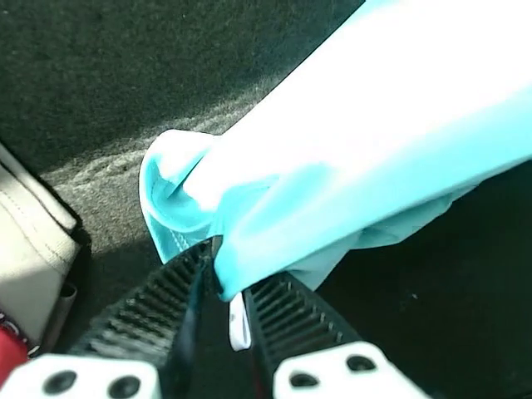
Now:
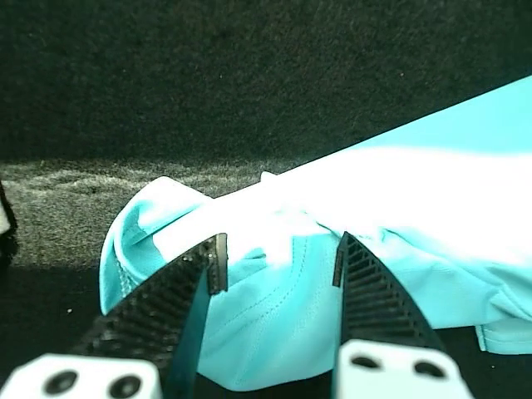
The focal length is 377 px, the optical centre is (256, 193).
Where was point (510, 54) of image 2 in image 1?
out of view
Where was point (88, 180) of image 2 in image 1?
[117, 161]
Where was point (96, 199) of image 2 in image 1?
[130, 175]
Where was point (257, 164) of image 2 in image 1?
[252, 88]
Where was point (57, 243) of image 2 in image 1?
[118, 223]
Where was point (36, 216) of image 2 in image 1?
[92, 206]
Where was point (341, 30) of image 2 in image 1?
out of view
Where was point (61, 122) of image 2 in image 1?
[72, 119]
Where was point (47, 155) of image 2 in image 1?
[75, 152]
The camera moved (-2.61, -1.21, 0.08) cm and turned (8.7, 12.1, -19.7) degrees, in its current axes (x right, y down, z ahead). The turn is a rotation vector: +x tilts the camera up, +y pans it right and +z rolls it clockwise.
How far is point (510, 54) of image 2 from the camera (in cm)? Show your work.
Match in image 1: out of view, so can't triangulate
Depth ≈ 16.7 cm
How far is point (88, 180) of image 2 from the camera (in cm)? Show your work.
Match in image 1: (117, 161)
Lens distortion: small
With the camera's turn undone = (117, 161) rotated by (-8.7, -12.1, 19.7) degrees = (33, 153)
Shift in x = 33 - 88 = -55 px
Pixels from centre = 33 - 256 = -223 px
Depth = (focal length · move right - pixels from centre · move ahead) / shift = (377 · (-2.61) - (-223) · 0.08) / (-55) = (-983.97 - (-17.84)) / (-55) = -966.13 / (-55) = 17.6 cm
